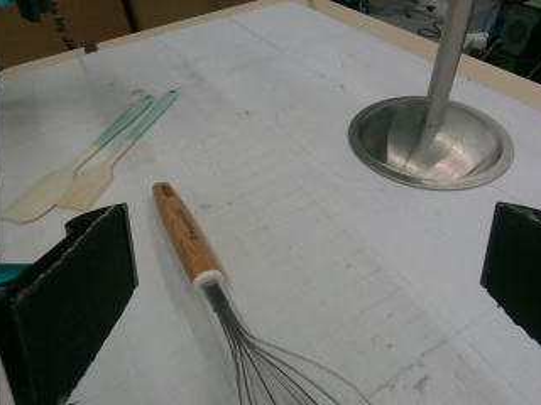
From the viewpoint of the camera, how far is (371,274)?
250 mm

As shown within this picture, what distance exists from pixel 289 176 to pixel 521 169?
197 millimetres

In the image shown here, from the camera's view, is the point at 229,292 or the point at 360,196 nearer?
the point at 229,292

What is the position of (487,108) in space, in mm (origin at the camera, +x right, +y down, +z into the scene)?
(225, -97, 378)

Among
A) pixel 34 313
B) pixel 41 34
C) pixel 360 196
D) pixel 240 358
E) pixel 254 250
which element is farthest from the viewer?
pixel 41 34

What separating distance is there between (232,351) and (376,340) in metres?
0.086

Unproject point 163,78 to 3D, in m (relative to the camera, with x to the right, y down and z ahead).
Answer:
(-0.142, -0.165, 0.485)

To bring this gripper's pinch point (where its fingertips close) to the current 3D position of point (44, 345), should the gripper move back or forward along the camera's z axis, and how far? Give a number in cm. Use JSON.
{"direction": "back", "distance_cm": 5.3}

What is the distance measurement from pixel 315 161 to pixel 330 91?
0.422ft

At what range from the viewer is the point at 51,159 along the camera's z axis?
375 millimetres

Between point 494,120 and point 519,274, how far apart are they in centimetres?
33.7

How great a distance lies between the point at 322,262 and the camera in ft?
0.853

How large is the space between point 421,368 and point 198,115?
0.328 meters

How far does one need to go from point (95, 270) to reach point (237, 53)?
0.505 meters

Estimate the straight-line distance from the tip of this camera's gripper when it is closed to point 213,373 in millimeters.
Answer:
142

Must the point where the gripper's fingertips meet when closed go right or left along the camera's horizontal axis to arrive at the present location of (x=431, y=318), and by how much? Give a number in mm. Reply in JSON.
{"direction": "right", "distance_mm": 90}

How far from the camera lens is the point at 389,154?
1.084ft

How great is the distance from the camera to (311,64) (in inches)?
18.86

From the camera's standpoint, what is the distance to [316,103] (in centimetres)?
41.1

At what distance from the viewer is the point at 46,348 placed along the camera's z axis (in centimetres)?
6.0

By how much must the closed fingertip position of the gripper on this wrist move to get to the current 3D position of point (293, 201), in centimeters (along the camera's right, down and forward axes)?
(1.1, -0.7, 19.3)

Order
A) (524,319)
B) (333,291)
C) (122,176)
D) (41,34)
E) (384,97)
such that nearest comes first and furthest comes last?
1. (524,319)
2. (333,291)
3. (122,176)
4. (384,97)
5. (41,34)

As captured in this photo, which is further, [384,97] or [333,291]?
[384,97]

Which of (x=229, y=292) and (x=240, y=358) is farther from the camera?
(x=229, y=292)

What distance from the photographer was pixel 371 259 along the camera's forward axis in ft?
0.850

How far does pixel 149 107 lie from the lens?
43.3 centimetres

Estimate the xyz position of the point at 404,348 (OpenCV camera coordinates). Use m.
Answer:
(0.078, 0.085, 0.213)
